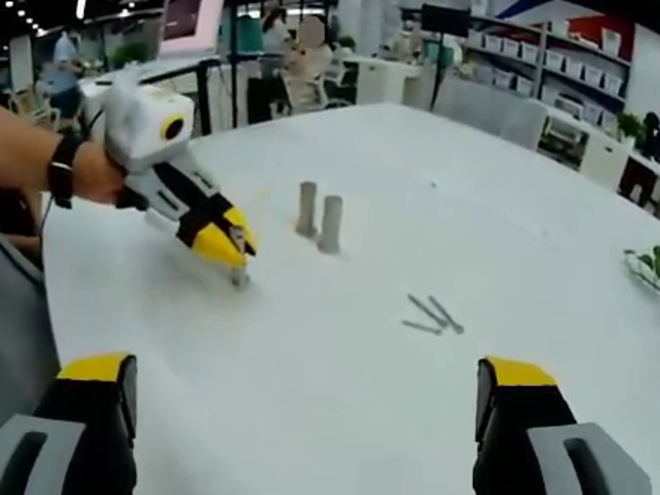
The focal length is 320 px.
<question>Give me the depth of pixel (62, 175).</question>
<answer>It's roughly 22.4 cm from the lens.</answer>
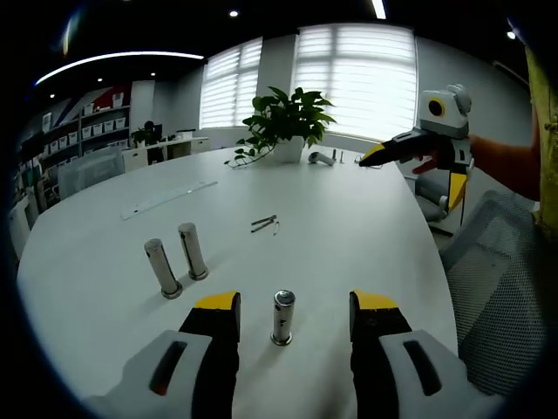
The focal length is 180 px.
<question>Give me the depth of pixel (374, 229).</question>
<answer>It's roughly 32.2 cm from the lens.</answer>
